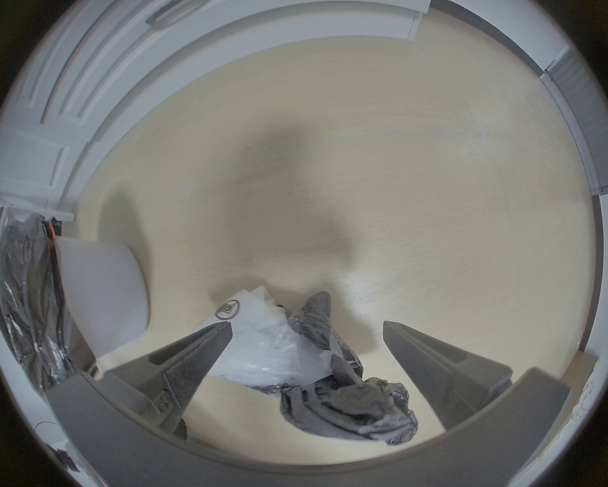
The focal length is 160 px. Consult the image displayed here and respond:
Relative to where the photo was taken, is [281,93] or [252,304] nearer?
[252,304]

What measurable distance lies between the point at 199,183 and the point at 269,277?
0.522 ft

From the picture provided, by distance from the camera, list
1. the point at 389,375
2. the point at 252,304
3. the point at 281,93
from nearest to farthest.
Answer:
1. the point at 252,304
2. the point at 389,375
3. the point at 281,93

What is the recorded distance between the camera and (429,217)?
0.531 ft

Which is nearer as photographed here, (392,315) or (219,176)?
(392,315)

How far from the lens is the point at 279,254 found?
0.179 m

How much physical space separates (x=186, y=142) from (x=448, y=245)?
0.399 meters

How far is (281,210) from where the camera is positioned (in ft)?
0.588

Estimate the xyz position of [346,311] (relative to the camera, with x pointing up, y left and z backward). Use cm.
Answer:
(-7.4, -4.6, -17.0)

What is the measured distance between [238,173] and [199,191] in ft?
0.201

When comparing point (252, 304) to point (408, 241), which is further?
point (408, 241)

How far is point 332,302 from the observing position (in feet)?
0.562

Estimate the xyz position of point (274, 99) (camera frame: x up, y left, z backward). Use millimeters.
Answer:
(205, 43, -185)

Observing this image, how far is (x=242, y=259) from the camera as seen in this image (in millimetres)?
183

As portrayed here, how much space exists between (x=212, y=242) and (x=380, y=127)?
0.839 feet

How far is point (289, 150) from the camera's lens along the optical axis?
0.591 ft

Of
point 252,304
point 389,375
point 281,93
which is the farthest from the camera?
point 281,93

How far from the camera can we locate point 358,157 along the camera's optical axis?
0.172m

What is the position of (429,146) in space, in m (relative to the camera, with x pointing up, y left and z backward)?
(0.126, -0.163, -0.162)

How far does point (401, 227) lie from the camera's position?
165mm

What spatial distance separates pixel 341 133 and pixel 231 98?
0.187 meters

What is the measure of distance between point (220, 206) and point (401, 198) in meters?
0.214

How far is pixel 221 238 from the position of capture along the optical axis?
0.612ft
